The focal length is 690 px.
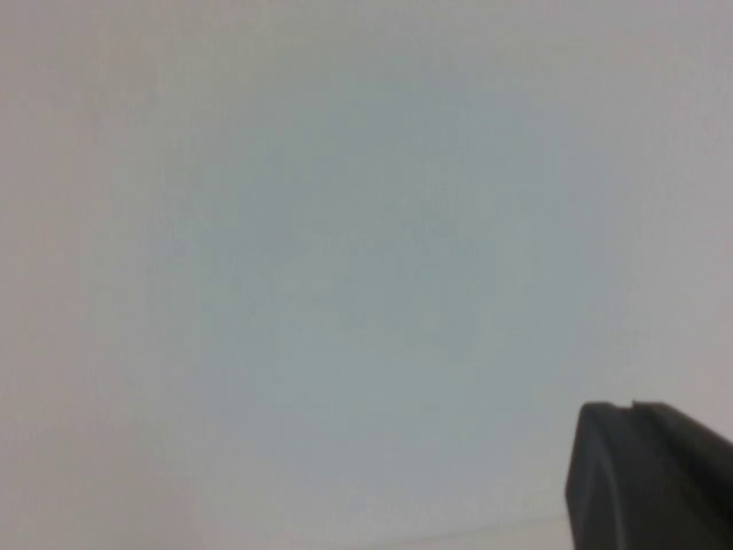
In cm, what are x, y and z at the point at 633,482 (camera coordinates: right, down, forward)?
(3.3, 2.5, 8.8)

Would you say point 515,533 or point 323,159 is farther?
point 515,533

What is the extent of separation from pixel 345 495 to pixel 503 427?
0.14 metres

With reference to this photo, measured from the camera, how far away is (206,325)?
486 millimetres

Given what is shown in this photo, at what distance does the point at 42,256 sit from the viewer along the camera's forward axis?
1.509 ft

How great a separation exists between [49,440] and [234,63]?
0.31 m

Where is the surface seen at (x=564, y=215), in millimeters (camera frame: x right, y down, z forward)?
(130, -44, 465)

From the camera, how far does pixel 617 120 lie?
0.44 metres

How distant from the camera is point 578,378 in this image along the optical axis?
0.52 meters

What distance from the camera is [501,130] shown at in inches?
17.30

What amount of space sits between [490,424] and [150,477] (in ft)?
0.86

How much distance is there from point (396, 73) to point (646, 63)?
15.3cm

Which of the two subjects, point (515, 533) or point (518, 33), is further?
point (515, 533)

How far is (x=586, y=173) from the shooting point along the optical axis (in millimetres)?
454

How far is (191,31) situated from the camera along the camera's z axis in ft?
1.34

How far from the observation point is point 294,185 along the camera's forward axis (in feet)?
1.47

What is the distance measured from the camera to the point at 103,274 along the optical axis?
0.47 m

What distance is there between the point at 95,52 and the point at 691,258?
405 mm

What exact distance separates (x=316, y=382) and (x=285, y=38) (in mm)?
238

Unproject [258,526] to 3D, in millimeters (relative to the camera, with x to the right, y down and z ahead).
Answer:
(-90, 199, 569)
